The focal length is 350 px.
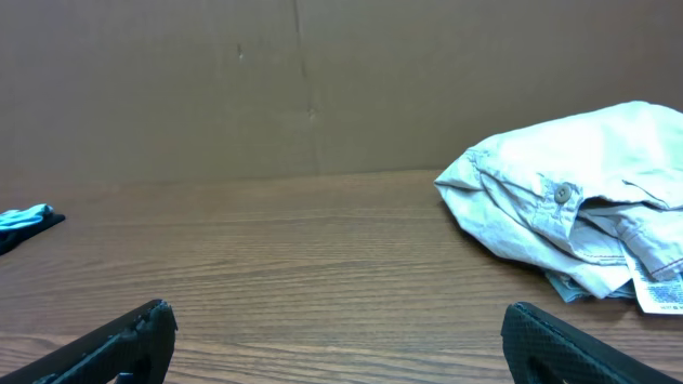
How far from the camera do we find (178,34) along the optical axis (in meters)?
0.553

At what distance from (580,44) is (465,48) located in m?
0.162

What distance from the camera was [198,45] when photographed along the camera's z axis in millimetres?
558

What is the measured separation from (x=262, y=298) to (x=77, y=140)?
0.568 metres

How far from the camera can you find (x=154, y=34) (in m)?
0.556

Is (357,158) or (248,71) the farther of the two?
(357,158)

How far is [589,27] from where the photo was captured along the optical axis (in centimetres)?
49.6

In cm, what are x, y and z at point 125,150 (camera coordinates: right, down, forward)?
(-42.1, -8.0, 67.3)

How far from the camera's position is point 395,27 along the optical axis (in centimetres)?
51.8

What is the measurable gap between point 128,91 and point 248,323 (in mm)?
497

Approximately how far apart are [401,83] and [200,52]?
12.89 inches

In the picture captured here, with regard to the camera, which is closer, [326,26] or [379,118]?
[326,26]

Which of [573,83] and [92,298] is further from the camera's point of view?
[573,83]

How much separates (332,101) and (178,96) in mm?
272

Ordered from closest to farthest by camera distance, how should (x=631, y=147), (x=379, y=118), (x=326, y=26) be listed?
(x=631, y=147) < (x=326, y=26) < (x=379, y=118)

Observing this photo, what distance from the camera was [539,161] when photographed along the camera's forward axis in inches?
14.98

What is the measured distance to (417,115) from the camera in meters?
0.580

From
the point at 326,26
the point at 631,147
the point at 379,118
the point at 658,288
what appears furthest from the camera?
the point at 379,118

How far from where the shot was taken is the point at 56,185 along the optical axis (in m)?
0.735

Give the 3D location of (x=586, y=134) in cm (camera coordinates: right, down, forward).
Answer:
(28.6, -6.7, 40.9)

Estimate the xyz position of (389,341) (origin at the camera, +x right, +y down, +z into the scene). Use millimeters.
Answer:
(42, 131, 307)

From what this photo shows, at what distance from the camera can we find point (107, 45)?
57.4 cm

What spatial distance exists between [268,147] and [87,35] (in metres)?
0.346
